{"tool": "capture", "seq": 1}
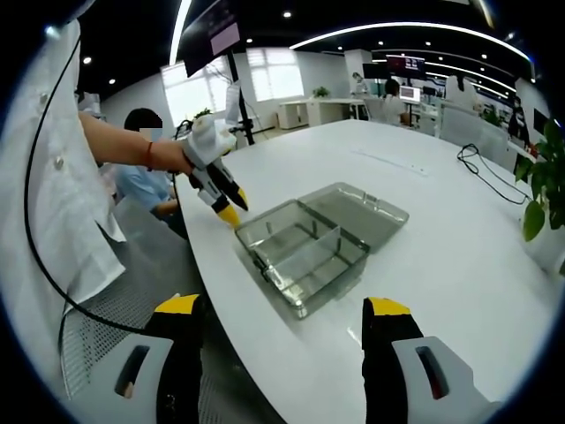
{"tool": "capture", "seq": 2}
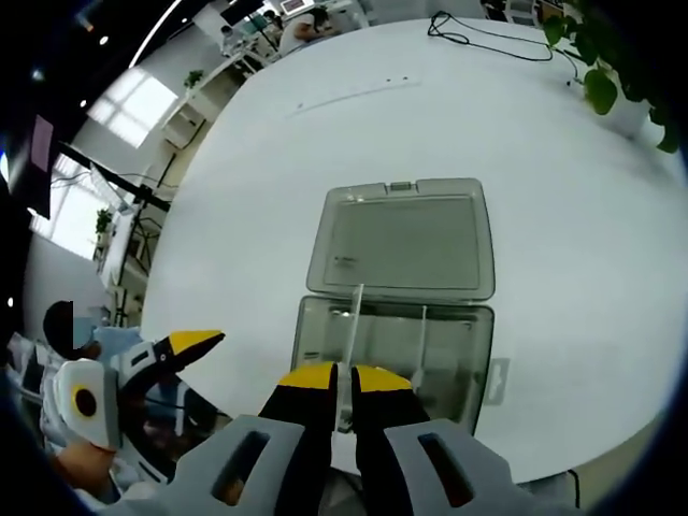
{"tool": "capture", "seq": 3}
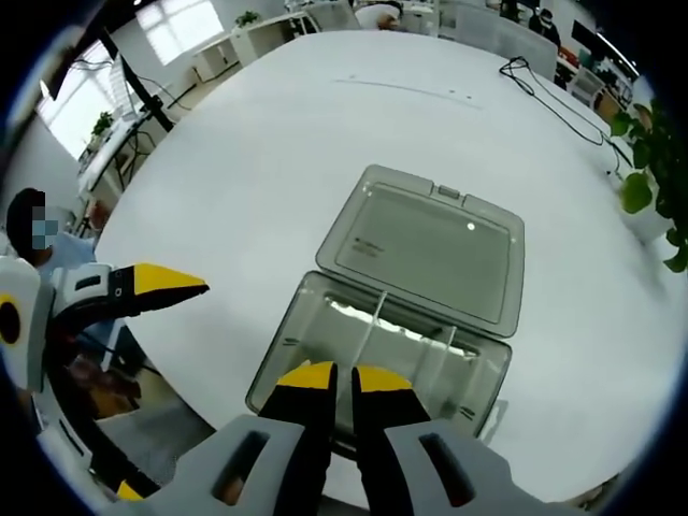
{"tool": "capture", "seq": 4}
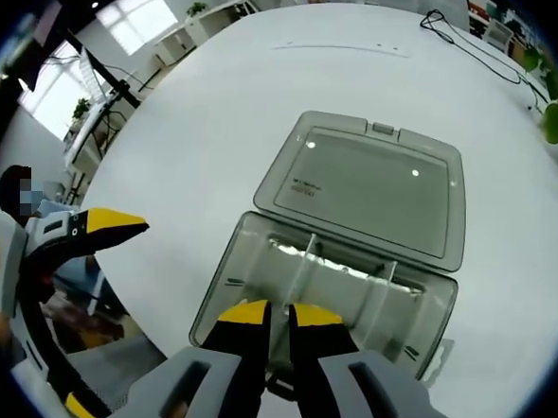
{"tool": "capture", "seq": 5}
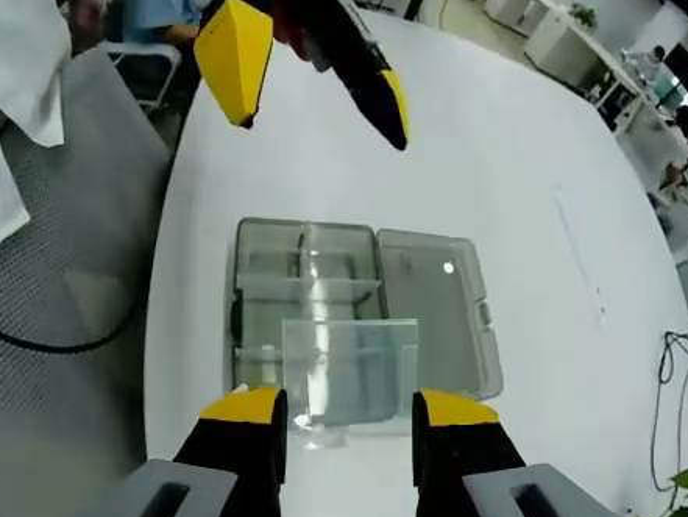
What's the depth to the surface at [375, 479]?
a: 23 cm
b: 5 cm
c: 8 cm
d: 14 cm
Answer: a: 23 cm
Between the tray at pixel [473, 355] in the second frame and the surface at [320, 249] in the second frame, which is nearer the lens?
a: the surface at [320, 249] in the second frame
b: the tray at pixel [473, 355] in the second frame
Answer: b: the tray at pixel [473, 355] in the second frame
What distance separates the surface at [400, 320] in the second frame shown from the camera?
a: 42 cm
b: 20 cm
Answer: b: 20 cm
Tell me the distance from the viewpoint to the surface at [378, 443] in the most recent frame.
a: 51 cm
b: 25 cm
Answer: b: 25 cm
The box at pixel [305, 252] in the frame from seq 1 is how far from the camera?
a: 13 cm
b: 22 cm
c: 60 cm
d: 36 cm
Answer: b: 22 cm
